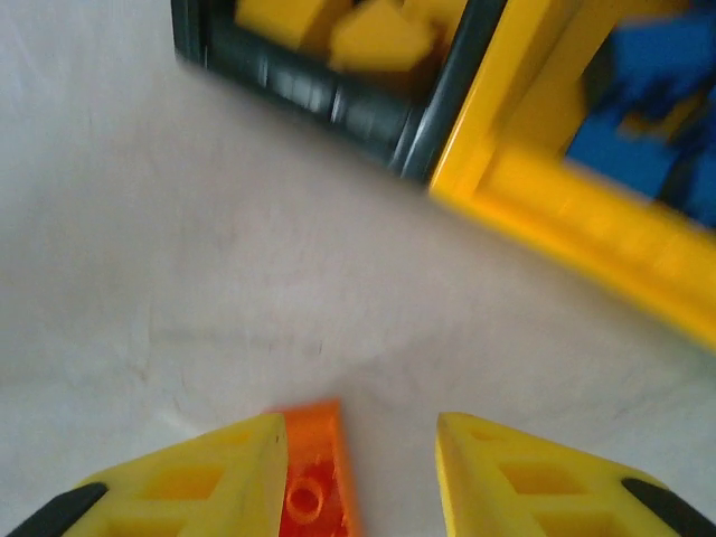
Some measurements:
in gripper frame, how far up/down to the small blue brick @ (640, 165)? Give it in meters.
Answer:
Up 0.040 meters
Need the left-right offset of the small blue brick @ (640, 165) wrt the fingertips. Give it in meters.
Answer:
Right 0.094 meters
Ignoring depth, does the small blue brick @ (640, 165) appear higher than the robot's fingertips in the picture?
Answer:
Yep
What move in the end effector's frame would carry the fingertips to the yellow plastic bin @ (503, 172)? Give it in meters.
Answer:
Right 0.047 meters, then up 0.038 meters, then forward 0.072 meters
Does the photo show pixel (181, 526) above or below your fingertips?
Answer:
Below
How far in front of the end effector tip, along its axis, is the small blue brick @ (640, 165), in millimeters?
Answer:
78 millimeters
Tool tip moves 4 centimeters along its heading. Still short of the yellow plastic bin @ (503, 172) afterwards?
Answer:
Yep
